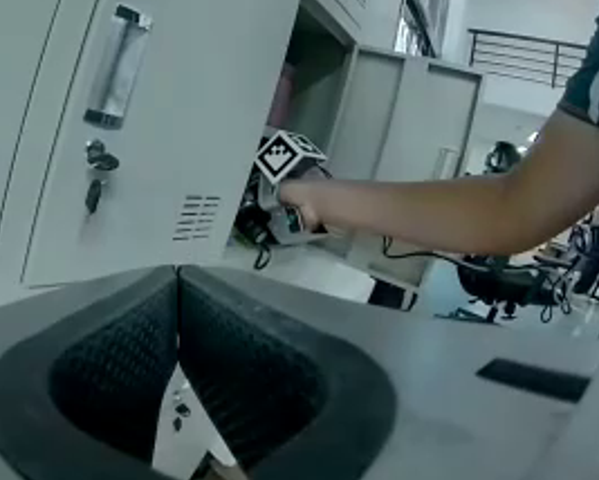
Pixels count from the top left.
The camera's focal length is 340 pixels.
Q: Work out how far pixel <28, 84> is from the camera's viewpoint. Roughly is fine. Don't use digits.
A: eighteen centimetres
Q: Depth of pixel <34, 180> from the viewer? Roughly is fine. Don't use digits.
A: twenty-three centimetres
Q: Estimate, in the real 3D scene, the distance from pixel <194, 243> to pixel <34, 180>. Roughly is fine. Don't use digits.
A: twenty-six centimetres
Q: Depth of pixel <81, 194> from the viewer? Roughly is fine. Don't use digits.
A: twenty-eight centimetres
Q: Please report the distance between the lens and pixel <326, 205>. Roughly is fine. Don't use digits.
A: forty-nine centimetres
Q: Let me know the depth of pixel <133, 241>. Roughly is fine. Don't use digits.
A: thirty-seven centimetres
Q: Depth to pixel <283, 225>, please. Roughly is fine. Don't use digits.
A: fifty-two centimetres
